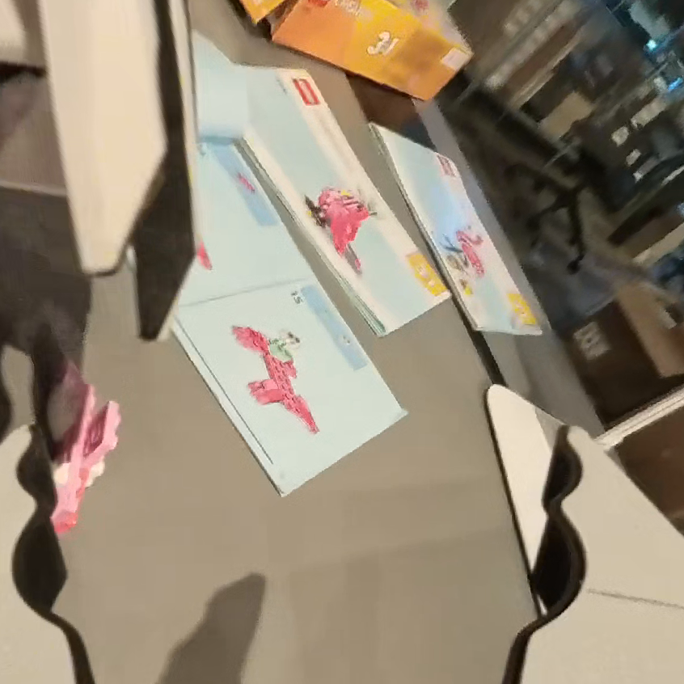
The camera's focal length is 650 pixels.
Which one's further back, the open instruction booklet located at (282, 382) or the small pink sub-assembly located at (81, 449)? open instruction booklet
